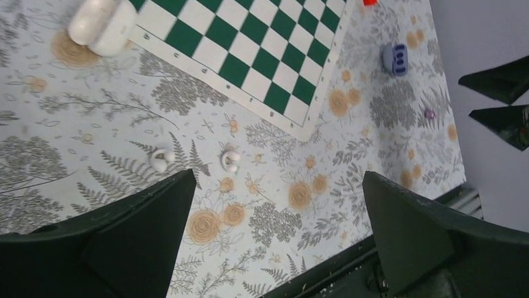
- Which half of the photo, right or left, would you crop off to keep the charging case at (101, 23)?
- Right.
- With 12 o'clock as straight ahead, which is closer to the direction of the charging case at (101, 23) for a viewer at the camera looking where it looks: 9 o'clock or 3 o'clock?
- 9 o'clock.
